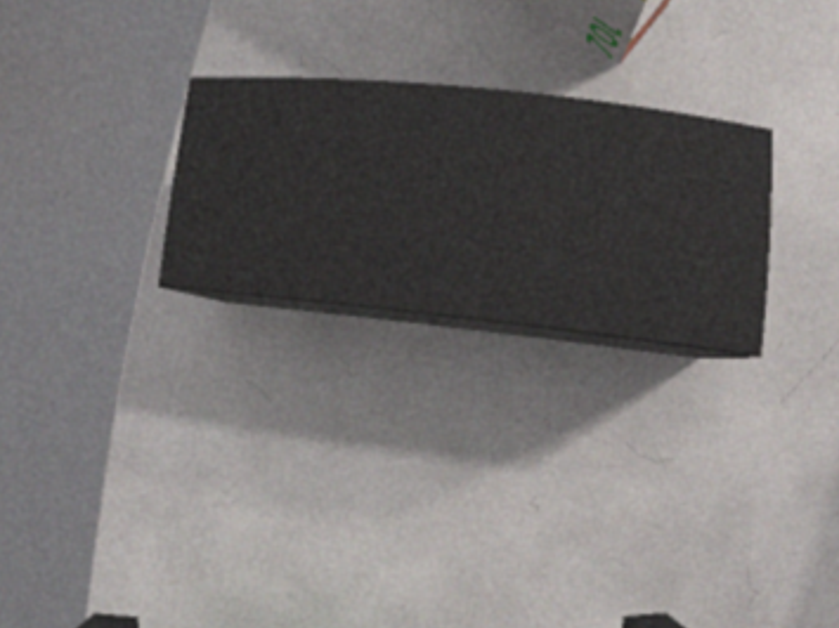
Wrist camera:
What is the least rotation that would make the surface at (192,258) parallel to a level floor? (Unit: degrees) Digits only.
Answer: 0
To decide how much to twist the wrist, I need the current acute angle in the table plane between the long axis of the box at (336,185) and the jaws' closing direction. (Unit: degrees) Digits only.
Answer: 7
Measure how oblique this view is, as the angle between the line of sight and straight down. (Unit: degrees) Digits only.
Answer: 6
